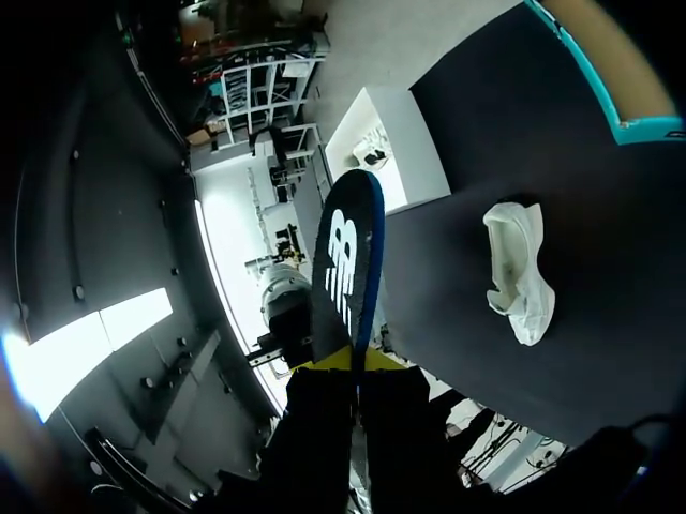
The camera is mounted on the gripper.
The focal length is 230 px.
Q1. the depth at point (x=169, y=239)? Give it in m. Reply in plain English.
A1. Along the camera's viewing axis, point (x=169, y=239) is 3.475 meters out.

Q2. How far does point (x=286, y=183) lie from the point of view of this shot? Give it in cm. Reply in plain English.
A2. From the viewpoint of this photo, point (x=286, y=183) is 334.5 centimeters away.

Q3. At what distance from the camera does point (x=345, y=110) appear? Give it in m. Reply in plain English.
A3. The distance between the lens and point (x=345, y=110) is 2.224 meters.

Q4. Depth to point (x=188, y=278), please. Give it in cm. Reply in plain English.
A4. Along the camera's viewing axis, point (x=188, y=278) is 377.6 centimeters out.

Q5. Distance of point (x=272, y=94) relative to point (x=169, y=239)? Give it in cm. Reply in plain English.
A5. Going straight from point (x=169, y=239) to point (x=272, y=94) covers 352.5 centimeters.

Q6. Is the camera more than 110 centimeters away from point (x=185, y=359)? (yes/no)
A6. yes

